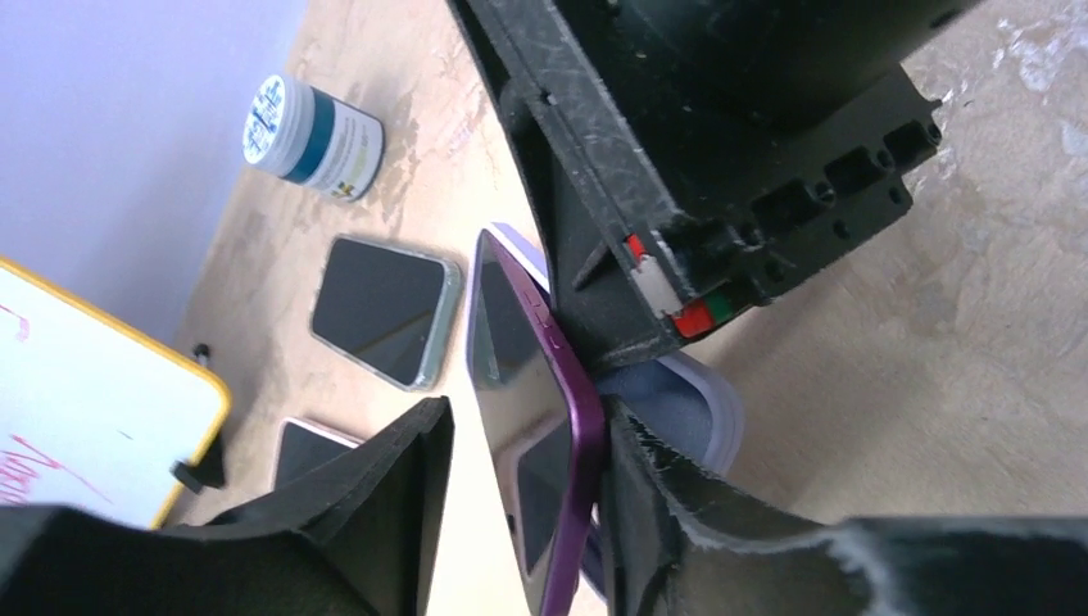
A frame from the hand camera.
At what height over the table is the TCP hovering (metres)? 0.078 m
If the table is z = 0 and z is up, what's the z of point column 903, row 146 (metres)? 0.068 m
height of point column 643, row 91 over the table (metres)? 0.125 m
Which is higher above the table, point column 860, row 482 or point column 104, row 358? point column 104, row 358
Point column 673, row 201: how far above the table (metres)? 0.123 m
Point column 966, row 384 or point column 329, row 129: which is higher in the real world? point column 329, row 129
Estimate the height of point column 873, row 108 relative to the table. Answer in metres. 0.081 m
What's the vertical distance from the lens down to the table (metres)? 0.187 m
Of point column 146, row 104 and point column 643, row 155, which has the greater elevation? point column 643, row 155
